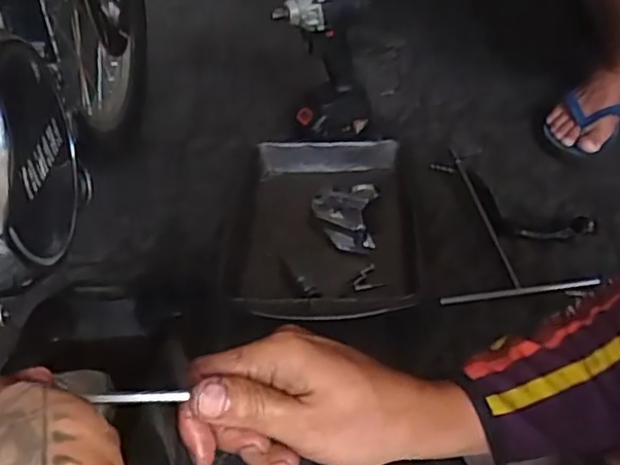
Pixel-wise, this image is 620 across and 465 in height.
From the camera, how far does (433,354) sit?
72.9cm

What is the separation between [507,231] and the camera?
2.847ft

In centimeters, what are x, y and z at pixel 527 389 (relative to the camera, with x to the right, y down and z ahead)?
(11.1, 8.0, 33.8)

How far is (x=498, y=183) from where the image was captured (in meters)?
0.934

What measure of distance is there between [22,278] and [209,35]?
3.784 feet

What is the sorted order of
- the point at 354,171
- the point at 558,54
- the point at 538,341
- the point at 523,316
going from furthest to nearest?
the point at 558,54
the point at 354,171
the point at 523,316
the point at 538,341

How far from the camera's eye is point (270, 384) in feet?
1.027

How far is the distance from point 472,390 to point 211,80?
3.299 ft

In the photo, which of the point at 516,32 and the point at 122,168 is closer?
the point at 122,168

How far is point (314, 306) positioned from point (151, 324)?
7.03 inches

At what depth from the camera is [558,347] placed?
35.0cm

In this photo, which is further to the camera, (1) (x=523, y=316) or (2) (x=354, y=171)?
(2) (x=354, y=171)

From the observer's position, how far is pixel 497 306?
770mm

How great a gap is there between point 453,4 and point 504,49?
229 mm

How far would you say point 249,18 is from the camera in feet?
4.794

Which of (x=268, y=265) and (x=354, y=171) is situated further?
(x=354, y=171)

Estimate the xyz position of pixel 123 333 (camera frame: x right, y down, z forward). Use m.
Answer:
(-0.203, 0.111, 0.733)

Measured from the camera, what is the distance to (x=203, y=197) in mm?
969

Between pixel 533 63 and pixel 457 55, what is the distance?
141mm

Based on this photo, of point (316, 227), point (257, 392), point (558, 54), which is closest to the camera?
point (257, 392)

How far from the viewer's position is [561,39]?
3.980 feet

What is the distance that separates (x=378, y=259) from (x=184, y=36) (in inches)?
31.63

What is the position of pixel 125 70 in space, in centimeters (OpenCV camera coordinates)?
(-28.8, -25.3, 104.8)
